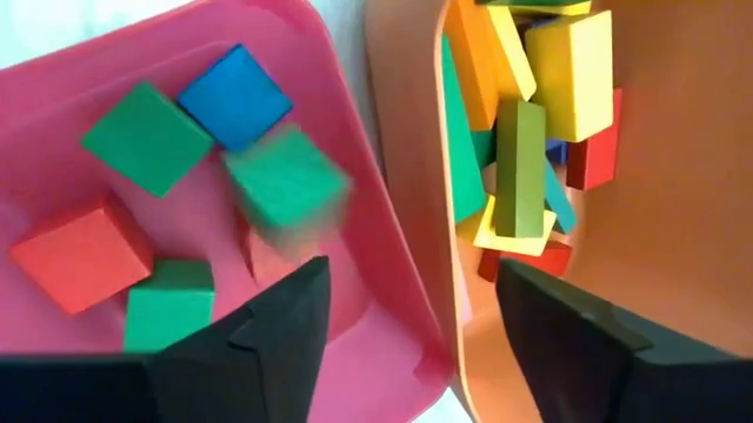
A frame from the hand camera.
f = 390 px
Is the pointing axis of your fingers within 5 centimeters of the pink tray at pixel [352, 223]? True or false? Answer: true
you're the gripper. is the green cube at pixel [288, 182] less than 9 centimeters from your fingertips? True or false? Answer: true
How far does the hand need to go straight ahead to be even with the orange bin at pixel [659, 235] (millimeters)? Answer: The fingertips would draw even with the orange bin at pixel [659, 235] after a forward move of 134 millimeters.
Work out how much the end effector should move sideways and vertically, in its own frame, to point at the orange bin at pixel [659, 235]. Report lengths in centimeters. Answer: To line the gripper up with the orange bin at pixel [659, 235] in its own frame, it should move 17 centimeters right and 4 centimeters down.
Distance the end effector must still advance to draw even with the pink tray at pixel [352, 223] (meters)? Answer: In the pointing direction, the distance still to close between the jaws and the pink tray at pixel [352, 223] is 0.09 meters.
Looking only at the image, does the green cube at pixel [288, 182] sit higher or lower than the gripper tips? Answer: In the image, the green cube at pixel [288, 182] appears higher than the gripper tips.
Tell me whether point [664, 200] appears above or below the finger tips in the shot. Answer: In the shot, point [664, 200] is above the finger tips.
